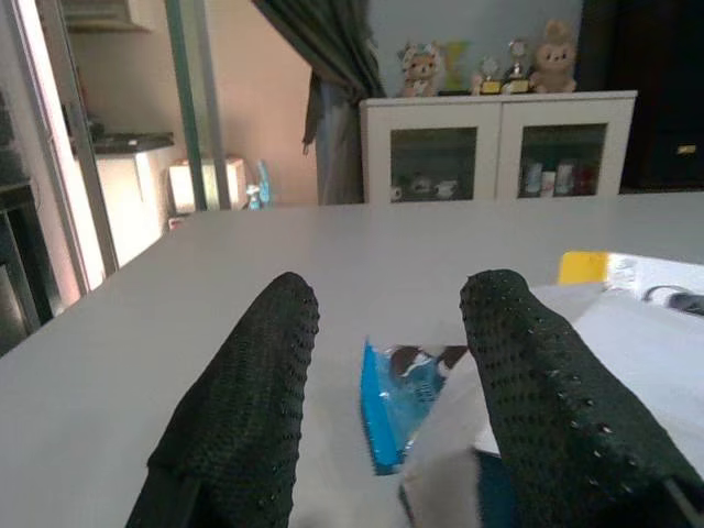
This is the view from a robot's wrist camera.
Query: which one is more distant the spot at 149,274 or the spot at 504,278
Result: I'd go with the spot at 149,274.
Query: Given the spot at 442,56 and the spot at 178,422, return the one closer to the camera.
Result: The spot at 178,422 is closer to the camera.
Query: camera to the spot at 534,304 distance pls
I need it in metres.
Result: The camera is 0.082 metres from the spot at 534,304.
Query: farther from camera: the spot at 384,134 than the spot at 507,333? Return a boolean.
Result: true
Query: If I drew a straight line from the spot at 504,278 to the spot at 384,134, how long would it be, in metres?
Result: Around 1.066 metres.
